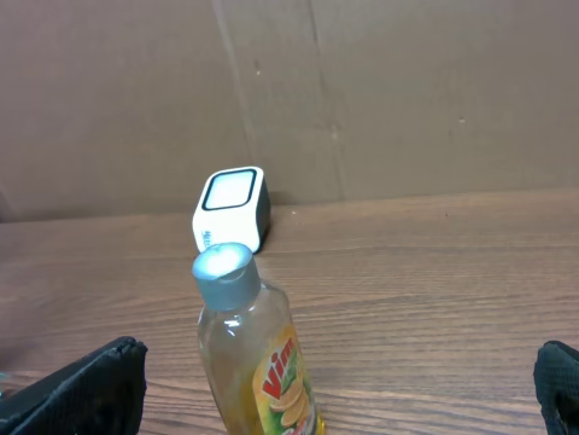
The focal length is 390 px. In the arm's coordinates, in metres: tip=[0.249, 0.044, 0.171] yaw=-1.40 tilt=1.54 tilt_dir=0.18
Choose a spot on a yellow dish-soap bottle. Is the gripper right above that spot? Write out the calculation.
Yellow dish-soap bottle: pixel (249, 342)
Spot straight below the gripper: below the image
Offset right in the image ≈ -0.066 m
Offset up in the image ≈ 0.089 m
Image right, in the arm's axes = (cos(yaw), sin(yaw)) = (cos(-1.40), sin(-1.40)) = (0.170, -0.985)
Image up, in the arm's axes = (-sin(yaw), cos(yaw)) = (0.985, 0.170)
Move = offset right * image right + offset up * image up = -0.066 * (0.170, -0.985) + 0.089 * (0.985, 0.170) = (0.076, 0.080) m
Goal = tip + move = (0.249, 0.044) + (0.076, 0.080) = (0.325, 0.124) m
Distance to move = sqrt(0.076^2 + 0.080^2) = 0.110 m
Lined up (within 0.02 m)? 0.110 >= 0.02, so no
